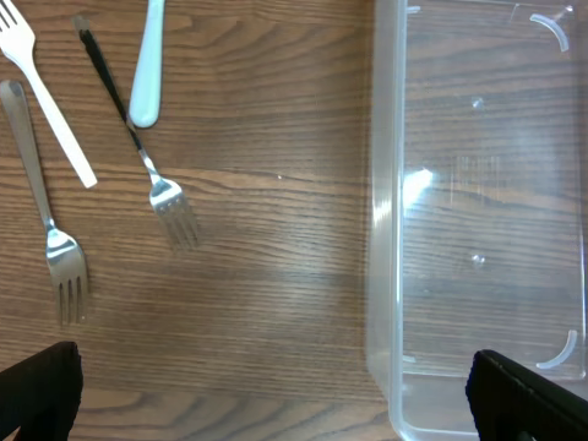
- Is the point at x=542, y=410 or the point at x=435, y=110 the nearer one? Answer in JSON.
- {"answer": "point at x=542, y=410"}
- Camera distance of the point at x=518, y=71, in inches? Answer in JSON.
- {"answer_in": 12.6}
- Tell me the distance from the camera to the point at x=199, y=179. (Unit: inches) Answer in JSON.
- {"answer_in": 11.5}
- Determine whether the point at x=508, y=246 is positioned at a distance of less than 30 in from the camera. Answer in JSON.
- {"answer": true}
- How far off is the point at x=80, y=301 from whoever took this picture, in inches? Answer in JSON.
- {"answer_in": 10.8}
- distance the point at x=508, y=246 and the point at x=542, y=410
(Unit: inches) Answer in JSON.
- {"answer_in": 10.2}
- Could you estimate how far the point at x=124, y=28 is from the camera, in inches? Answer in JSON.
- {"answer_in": 11.8}
